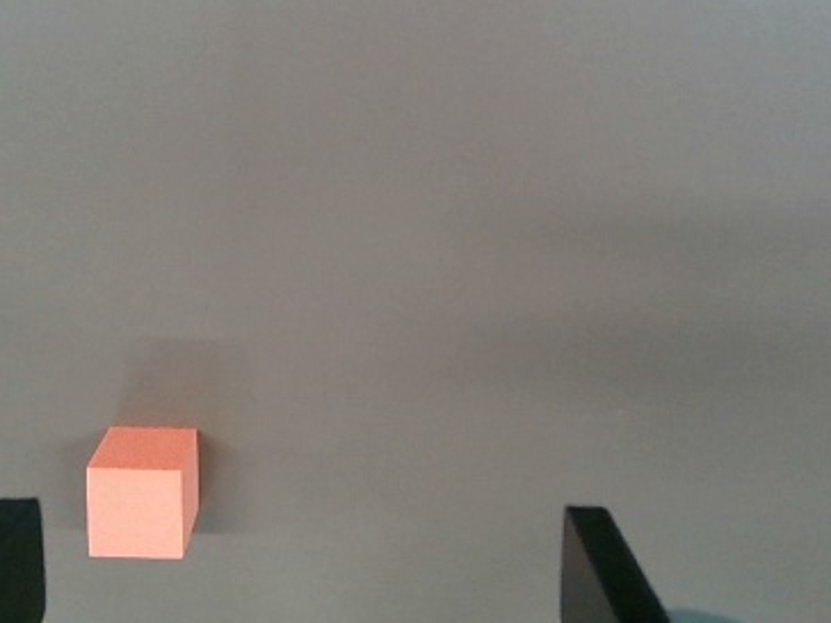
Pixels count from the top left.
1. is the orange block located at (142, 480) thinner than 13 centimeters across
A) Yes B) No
A
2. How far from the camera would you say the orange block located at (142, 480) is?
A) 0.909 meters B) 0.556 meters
B
